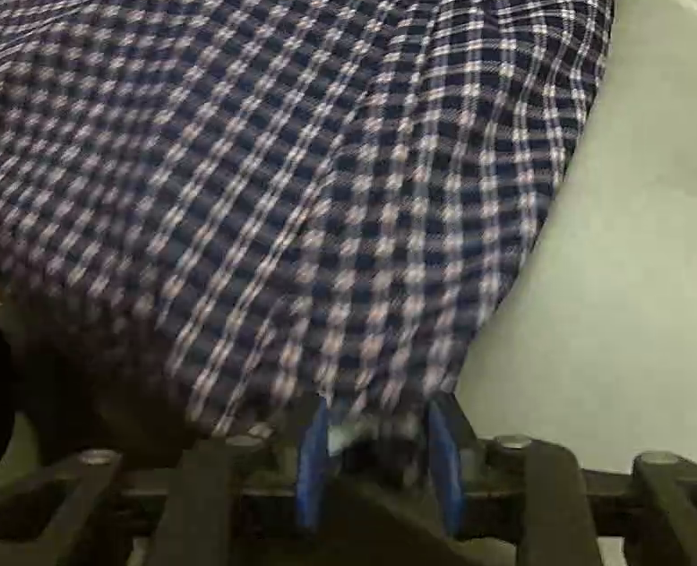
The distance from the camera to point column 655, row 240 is 207 millimetres.
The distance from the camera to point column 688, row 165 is 220 millimetres.
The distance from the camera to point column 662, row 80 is 243 millimetres.
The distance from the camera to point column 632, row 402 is 181 millimetres.
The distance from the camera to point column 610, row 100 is 240 millimetres.
